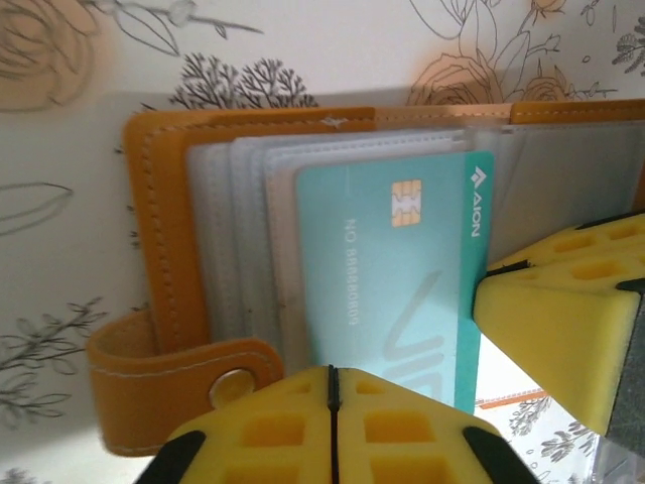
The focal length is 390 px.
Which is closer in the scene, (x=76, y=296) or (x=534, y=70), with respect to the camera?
(x=76, y=296)

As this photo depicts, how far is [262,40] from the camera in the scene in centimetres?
8.5

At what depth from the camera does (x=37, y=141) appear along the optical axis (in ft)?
0.233

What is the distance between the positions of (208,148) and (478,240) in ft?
0.236

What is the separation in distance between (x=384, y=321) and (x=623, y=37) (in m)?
0.145

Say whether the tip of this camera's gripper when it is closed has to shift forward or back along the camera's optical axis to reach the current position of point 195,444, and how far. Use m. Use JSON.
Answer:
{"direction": "back", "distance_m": 0.033}

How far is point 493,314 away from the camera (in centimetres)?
10.5

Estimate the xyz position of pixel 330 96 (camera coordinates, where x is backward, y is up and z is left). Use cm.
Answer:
(-9.6, 3.6, -0.1)

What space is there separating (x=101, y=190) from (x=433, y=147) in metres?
0.073

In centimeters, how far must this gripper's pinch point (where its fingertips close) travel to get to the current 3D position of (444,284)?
3.9

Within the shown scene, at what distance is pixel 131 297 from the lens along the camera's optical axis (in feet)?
0.280

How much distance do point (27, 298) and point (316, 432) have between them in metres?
0.062

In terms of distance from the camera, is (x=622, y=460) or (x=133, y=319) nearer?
(x=133, y=319)

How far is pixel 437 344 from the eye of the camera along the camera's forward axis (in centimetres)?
10.9

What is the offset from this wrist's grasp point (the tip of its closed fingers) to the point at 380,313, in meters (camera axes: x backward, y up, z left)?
(-0.003, 0.017, -0.012)

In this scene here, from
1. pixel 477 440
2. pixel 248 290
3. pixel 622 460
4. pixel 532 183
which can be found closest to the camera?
pixel 477 440

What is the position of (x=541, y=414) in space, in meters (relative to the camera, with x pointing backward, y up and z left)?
(-0.186, -0.082, -0.103)

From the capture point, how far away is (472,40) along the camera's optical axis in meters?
0.113

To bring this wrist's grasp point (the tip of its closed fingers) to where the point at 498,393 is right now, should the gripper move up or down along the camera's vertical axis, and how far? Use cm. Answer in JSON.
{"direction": "down", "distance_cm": 2.9}

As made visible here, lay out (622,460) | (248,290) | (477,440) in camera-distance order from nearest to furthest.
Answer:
(477,440) → (248,290) → (622,460)

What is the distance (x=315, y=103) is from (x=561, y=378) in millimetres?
87

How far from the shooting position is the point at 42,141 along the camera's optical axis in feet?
0.234

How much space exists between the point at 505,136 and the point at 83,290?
110 millimetres

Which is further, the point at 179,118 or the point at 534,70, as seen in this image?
the point at 534,70

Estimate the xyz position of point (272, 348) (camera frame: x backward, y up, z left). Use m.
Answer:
(-0.083, -0.022, 0.011)

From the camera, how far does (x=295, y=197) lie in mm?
81

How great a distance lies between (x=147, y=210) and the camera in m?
0.077
